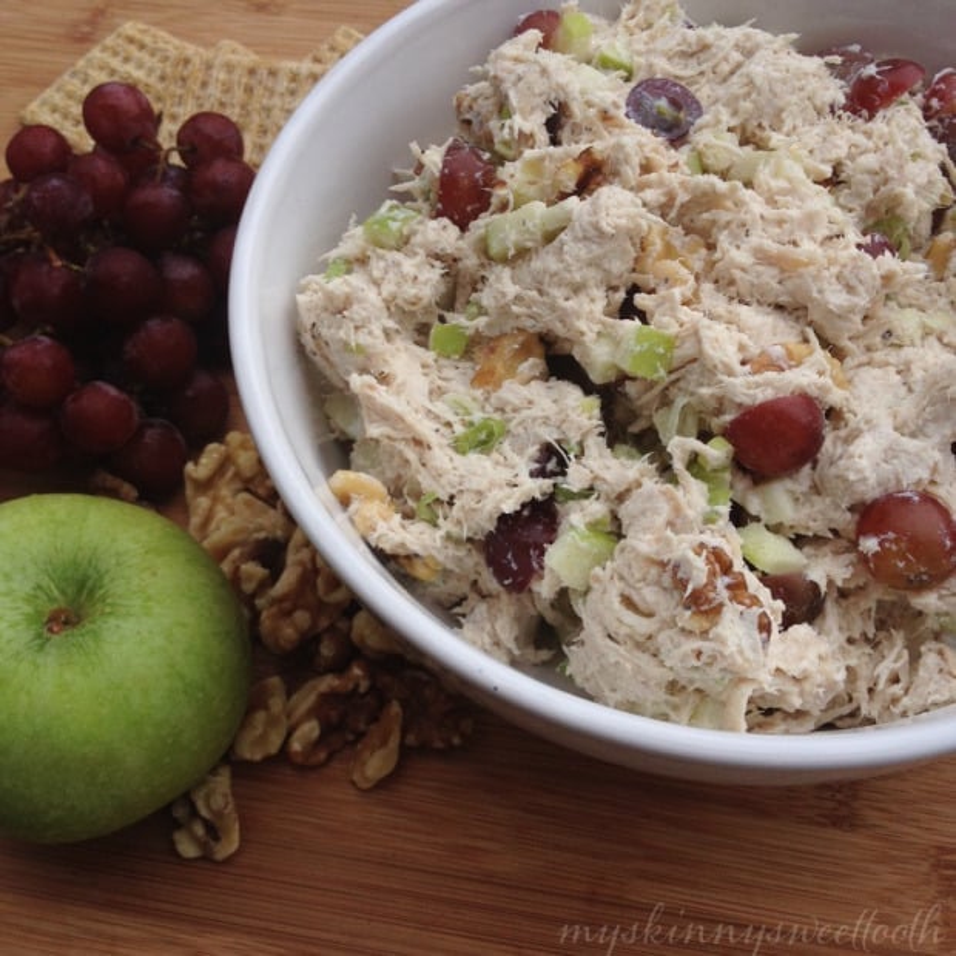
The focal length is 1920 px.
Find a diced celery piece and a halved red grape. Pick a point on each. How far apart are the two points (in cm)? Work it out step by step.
Diced celery piece: pixel (525, 228), depth ≈ 48.2 cm
Halved red grape: pixel (521, 543), depth ≈ 46.3 cm
Offset across the image ≈ 7.8 cm
Depth offset = 48.2 - 46.3 = 1.9 cm
Distance = √(offset across the image² + depth offset²) = √(7.8² + 1.9²) = 8.0 cm
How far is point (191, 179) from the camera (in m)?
0.561
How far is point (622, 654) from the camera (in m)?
0.447
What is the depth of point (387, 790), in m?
0.522
